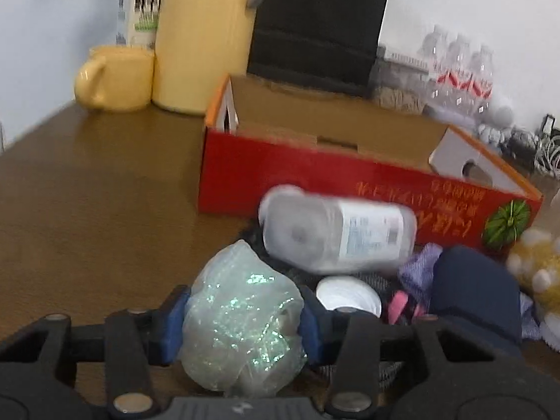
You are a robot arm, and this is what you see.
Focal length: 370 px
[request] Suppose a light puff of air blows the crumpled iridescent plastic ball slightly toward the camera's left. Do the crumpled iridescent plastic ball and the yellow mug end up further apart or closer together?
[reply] closer together
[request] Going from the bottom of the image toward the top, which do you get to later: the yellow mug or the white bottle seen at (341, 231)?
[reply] the yellow mug
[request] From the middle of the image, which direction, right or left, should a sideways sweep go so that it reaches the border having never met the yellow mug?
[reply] right
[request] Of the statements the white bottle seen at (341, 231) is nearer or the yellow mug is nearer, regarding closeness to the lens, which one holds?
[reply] the white bottle is nearer
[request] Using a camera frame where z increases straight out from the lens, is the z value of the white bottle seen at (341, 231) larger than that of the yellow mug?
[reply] no
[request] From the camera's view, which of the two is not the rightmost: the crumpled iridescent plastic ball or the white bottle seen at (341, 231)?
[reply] the crumpled iridescent plastic ball
